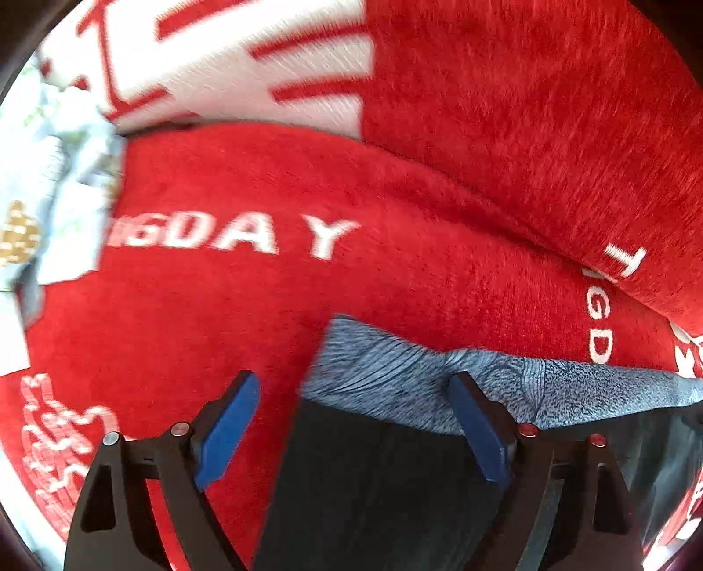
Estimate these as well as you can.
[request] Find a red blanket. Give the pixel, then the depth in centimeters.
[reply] (263, 307), 14.2 cm
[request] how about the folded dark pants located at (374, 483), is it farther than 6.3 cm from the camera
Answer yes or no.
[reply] Yes
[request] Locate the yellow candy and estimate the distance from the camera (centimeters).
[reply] Not in this picture
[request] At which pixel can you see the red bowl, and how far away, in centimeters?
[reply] Not in view
